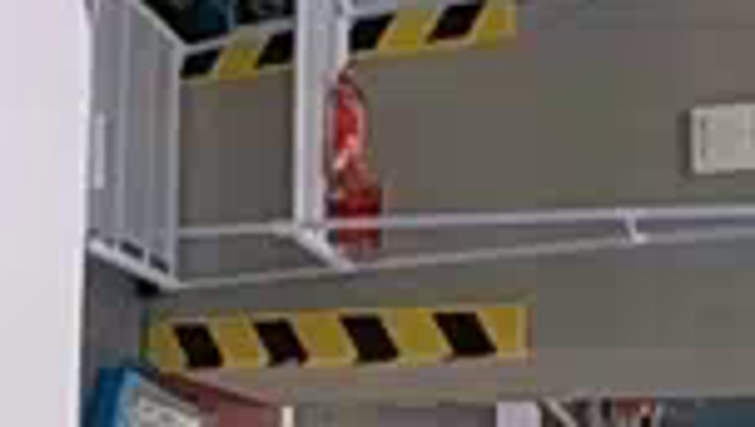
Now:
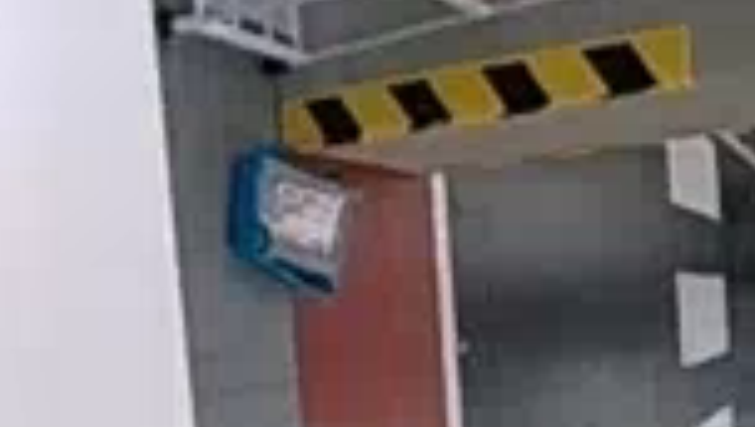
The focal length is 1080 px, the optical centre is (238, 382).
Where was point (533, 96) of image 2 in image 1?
[384, 348]
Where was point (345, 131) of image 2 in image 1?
[207, 357]
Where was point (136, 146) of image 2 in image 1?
[56, 369]
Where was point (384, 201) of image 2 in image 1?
out of view
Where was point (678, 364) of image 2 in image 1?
out of view
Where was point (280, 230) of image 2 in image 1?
out of view
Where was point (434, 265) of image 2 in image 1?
out of view
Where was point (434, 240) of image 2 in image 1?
out of view
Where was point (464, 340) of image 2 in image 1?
out of view
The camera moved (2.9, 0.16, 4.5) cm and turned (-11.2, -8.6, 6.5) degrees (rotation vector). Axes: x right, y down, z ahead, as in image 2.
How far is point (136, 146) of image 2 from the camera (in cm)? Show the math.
Same point in image 1: (56, 369)
Lens distortion: small
Without the rotation = (56, 369) rotated by (11.2, 8.6, -6.5) degrees = (206, 168)
Shift in x = 206 − 136 = 70 px
Pixels from centre = 206 − 238 = -32 px
Depth = (focal length × move right − pixels from centre × move ahead) / shift = (1080 × 2.9 − (-32) × 4.5) / 70 = (3132 − (-144)) / 70 = 3276 / 70 = 46.8 cm
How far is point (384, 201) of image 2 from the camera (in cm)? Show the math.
Same point in image 1: out of view, so can't triangulate
Estimated depth ≈ 266.1 cm
